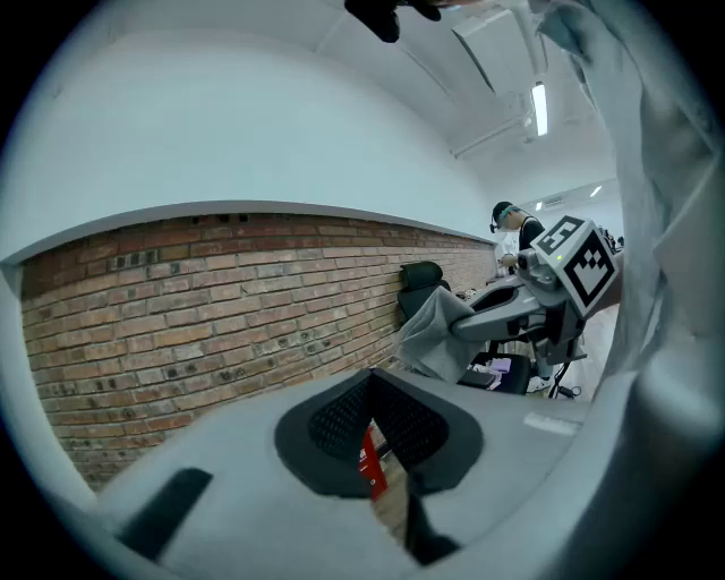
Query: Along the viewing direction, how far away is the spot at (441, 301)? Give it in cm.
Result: It's 19 centimetres away.
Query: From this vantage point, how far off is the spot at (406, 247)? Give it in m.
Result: It's 1.18 metres away.
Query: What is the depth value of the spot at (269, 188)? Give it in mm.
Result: The camera is 516 millimetres from the spot at (269, 188).
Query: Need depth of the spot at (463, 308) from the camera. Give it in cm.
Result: 19 centimetres or so.
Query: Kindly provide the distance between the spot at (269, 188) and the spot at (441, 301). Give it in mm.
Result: Looks like 659 millimetres.
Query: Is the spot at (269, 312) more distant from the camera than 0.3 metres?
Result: Yes
